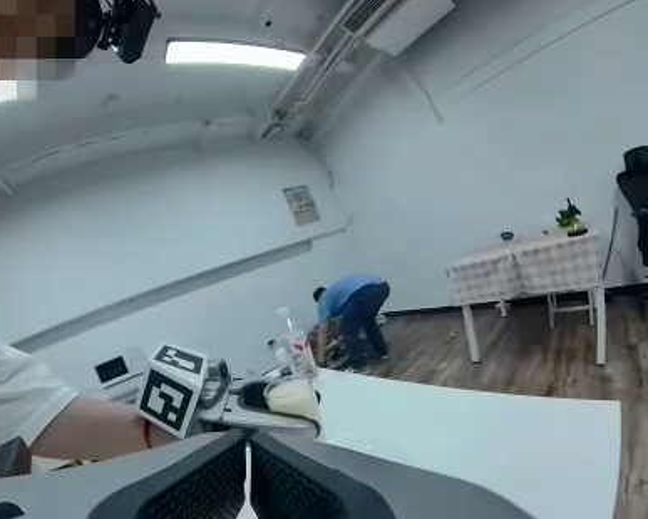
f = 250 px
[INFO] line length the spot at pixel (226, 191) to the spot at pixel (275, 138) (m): 1.2
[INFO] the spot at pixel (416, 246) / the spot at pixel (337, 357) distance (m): 1.6
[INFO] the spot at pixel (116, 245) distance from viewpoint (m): 2.0
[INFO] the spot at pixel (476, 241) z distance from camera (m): 2.7
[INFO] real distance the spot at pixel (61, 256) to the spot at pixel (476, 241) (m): 4.2
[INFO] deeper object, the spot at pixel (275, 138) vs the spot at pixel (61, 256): spot at pixel (275, 138)
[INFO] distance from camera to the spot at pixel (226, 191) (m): 2.9
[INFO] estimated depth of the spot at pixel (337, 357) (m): 2.7
